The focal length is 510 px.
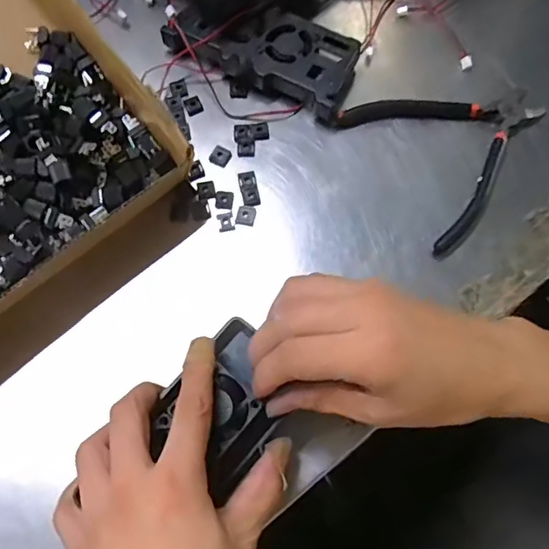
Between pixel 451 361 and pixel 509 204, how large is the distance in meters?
0.169

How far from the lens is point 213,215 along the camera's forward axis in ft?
1.208

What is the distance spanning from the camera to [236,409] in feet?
0.947

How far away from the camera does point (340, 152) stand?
38.6 cm

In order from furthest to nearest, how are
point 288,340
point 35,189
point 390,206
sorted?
point 390,206, point 35,189, point 288,340

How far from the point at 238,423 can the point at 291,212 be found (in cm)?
15.5

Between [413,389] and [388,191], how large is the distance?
0.178 m

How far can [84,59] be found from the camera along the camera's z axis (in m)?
0.363

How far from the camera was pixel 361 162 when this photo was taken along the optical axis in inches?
15.08

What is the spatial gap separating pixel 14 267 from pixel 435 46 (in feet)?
1.193

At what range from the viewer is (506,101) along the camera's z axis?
0.388 m

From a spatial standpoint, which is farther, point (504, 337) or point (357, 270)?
point (357, 270)

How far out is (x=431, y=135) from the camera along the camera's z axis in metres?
0.392

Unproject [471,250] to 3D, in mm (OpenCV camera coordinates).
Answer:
(131, -16, 355)

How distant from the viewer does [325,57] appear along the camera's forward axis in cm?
39.2

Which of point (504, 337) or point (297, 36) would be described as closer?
point (504, 337)

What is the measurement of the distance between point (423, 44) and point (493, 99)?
0.077 metres

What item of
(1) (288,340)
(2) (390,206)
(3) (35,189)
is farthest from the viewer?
(2) (390,206)

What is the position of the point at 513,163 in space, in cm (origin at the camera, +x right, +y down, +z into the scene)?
(17.2, -8.1, 38.2)

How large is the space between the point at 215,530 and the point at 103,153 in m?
0.246

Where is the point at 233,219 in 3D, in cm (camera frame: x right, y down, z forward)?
(-3.0, -4.0, 36.6)

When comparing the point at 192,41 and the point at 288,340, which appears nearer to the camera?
the point at 288,340

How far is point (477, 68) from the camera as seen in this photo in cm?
41.1
